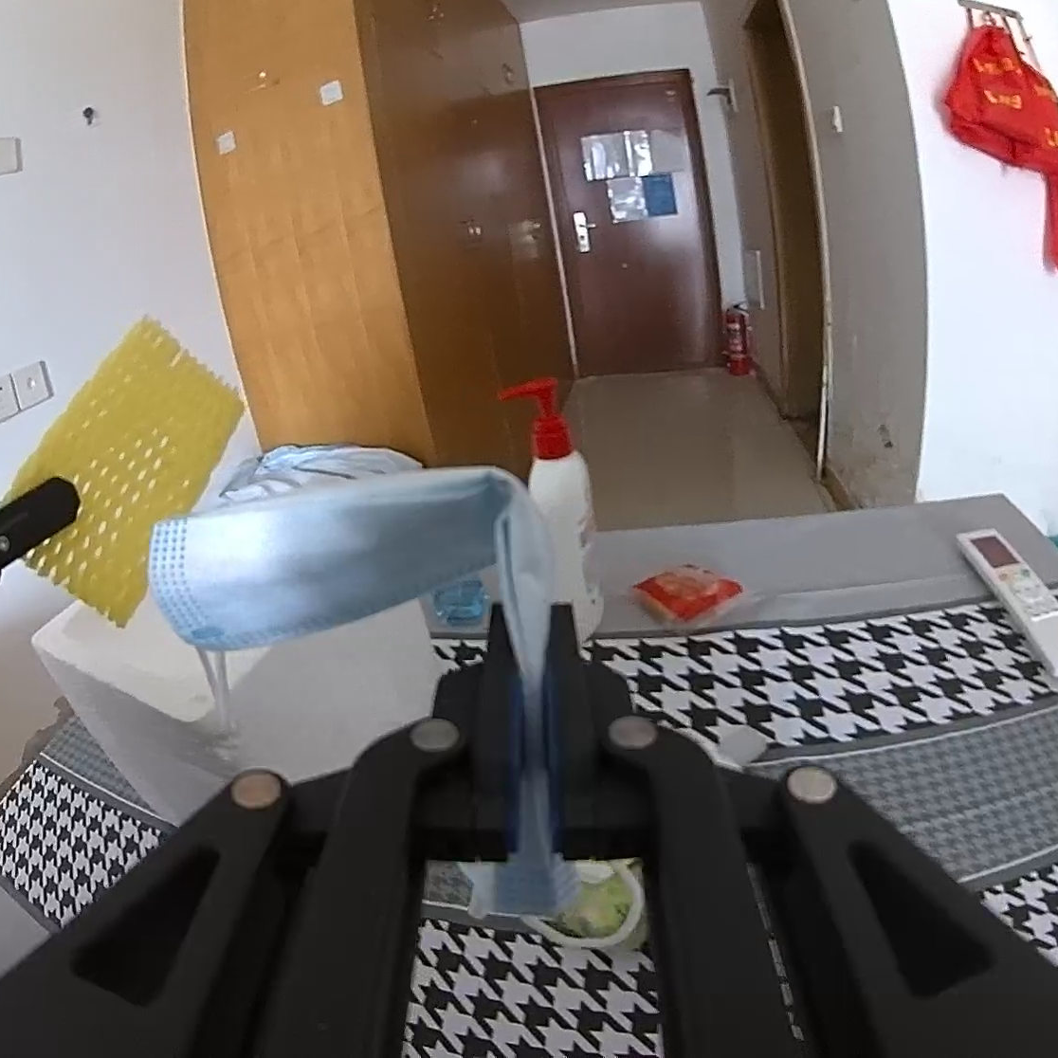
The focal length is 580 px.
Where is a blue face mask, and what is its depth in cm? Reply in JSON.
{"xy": [336, 555], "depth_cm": 11.1}
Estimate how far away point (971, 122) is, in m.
0.779
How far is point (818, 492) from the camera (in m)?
2.036
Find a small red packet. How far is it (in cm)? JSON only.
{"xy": [683, 593], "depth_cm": 43.2}
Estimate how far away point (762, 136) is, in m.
2.212
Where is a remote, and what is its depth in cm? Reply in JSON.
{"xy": [983, 555], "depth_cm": 38.4}
